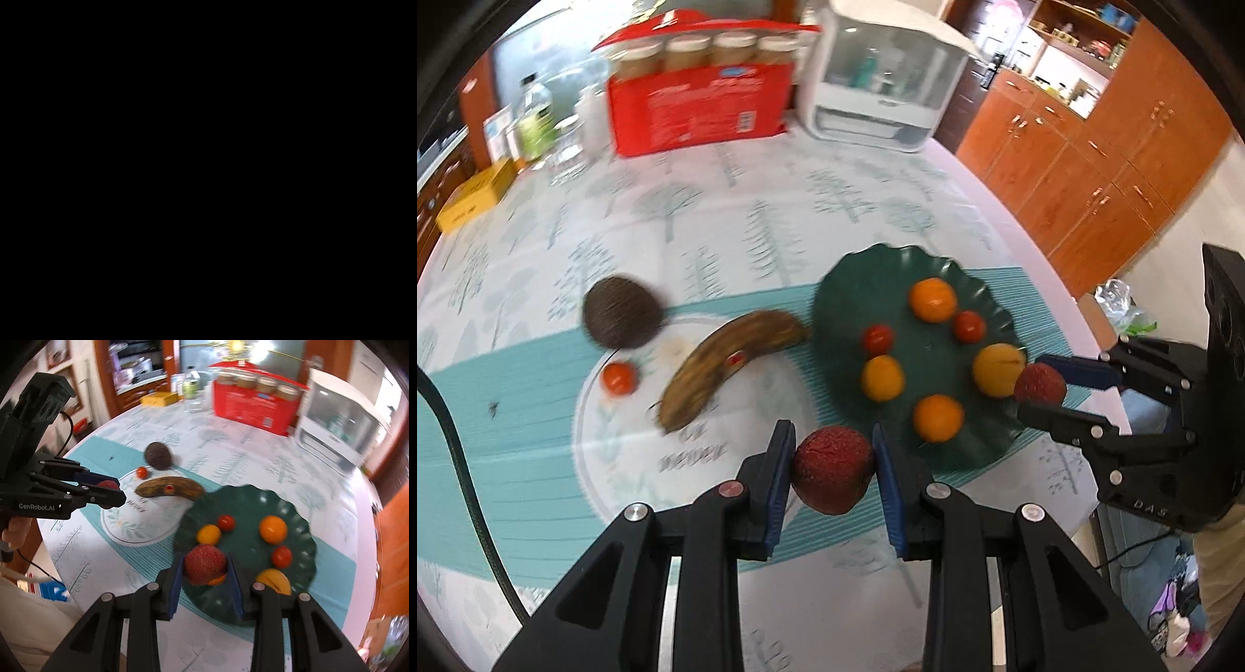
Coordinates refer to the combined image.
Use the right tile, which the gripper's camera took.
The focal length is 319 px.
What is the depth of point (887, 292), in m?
0.316
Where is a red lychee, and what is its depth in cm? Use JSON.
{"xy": [831, 469], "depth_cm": 9.8}
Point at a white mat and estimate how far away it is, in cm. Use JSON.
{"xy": [636, 466], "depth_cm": 19.5}
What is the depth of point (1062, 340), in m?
0.378
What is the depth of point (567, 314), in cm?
23.1
